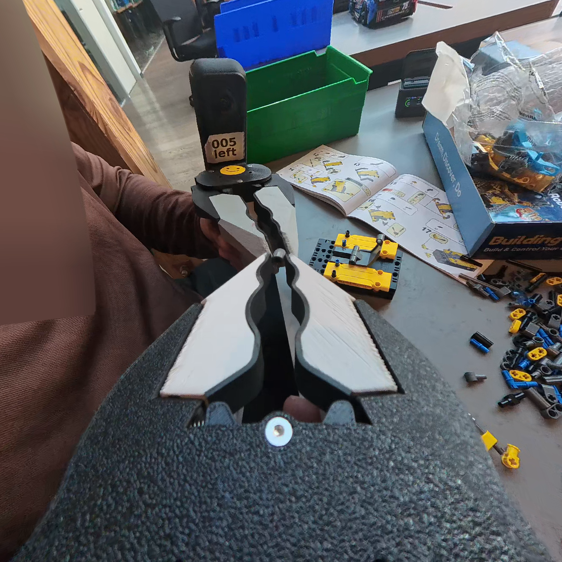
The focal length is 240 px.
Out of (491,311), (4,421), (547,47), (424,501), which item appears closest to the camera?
(424,501)

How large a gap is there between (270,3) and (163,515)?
32.57 inches

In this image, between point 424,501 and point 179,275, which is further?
point 179,275

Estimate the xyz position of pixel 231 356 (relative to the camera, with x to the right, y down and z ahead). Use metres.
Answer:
(-0.015, 0.023, 0.073)

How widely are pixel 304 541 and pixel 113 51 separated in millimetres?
5148

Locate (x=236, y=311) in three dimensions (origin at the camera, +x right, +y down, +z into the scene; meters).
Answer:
(-0.017, 0.012, 0.091)

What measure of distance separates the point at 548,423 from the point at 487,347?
2.63 inches

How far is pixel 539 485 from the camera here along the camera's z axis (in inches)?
6.98

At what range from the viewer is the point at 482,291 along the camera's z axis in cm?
26.1

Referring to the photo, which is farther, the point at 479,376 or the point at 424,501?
the point at 479,376

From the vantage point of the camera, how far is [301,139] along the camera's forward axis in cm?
47.0

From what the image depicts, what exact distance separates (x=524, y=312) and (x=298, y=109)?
43.9cm

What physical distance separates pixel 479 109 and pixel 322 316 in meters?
0.448

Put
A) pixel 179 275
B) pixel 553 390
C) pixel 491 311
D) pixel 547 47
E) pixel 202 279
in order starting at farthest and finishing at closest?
1. pixel 179 275
2. pixel 547 47
3. pixel 202 279
4. pixel 491 311
5. pixel 553 390

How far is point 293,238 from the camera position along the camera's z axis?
169mm

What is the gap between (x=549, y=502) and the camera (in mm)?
172

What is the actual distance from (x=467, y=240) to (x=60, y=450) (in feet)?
1.443

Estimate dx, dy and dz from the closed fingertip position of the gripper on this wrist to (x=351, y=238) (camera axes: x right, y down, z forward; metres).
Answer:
(0.090, -0.040, 0.149)

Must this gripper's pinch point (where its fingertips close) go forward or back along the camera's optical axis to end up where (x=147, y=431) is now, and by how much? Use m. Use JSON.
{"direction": "back", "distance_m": 0.098}

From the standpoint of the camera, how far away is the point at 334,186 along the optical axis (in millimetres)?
384

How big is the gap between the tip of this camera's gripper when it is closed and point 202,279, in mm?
348

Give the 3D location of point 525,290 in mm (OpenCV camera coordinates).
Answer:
(266, 10, 256)

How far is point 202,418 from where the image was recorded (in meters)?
0.060

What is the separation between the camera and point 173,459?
0.047 m

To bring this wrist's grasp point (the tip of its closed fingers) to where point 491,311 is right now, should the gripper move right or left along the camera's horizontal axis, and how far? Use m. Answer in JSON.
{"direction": "right", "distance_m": 0.225}

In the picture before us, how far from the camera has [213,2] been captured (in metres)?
2.380

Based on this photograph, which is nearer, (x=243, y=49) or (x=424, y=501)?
(x=424, y=501)
